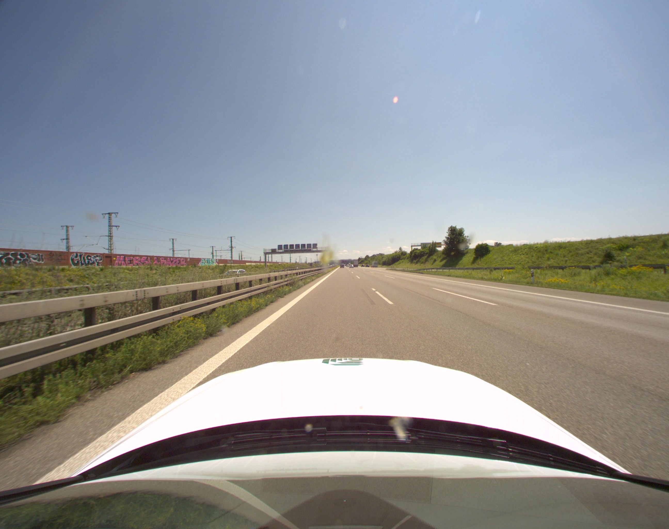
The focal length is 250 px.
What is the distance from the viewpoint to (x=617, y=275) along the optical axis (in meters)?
15.8

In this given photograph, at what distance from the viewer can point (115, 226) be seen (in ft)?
166

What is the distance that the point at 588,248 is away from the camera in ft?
106

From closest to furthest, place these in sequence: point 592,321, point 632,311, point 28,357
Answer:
point 28,357 < point 592,321 < point 632,311

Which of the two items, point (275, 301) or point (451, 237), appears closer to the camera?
point (275, 301)

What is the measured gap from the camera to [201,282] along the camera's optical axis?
6.43m

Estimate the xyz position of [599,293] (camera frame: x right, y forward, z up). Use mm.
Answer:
(12591, 12086, -1426)

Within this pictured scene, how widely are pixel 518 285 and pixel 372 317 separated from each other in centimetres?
1473

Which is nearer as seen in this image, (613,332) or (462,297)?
(613,332)

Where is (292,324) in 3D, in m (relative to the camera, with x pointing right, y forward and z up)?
(-1.22, 6.45, -1.55)

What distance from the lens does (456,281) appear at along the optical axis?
2076 cm

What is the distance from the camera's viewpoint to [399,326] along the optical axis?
6017 mm

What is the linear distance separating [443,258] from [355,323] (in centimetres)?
6995

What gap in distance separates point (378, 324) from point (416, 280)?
1701 centimetres

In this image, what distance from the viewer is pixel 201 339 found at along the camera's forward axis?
5.03 metres

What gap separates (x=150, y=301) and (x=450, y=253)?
238ft

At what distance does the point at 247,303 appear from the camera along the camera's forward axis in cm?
782

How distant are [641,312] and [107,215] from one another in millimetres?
71357

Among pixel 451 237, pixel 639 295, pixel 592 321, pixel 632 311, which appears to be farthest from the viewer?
pixel 451 237

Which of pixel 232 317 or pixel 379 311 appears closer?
pixel 232 317

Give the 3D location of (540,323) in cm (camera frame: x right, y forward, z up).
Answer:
(498, 618, -148)

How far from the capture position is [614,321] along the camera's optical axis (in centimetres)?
633

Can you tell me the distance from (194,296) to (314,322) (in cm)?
365
